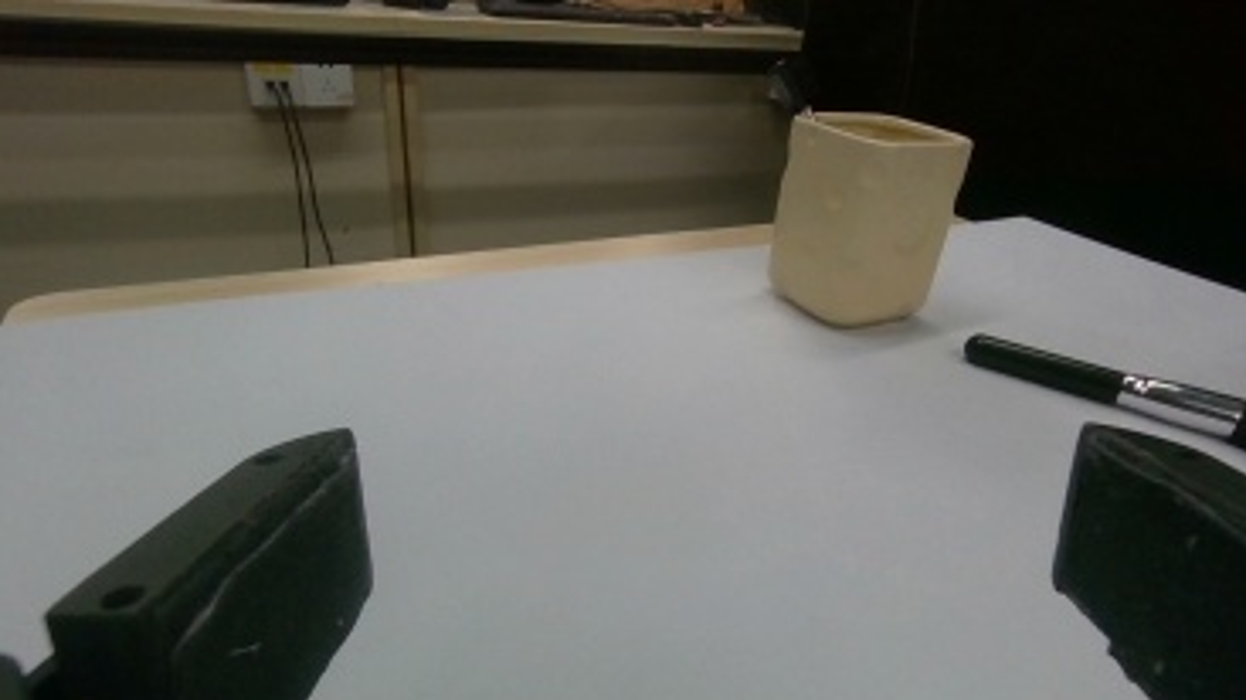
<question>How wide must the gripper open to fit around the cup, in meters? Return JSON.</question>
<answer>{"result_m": 0.097}</answer>
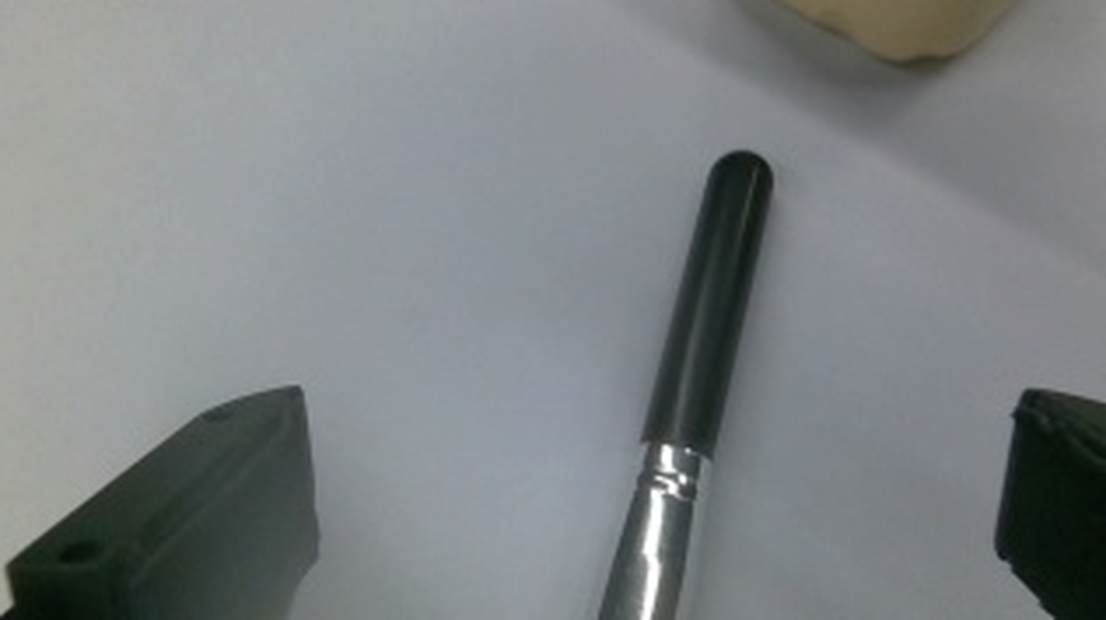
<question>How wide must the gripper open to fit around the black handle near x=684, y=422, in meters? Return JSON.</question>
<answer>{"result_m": 0.014}</answer>
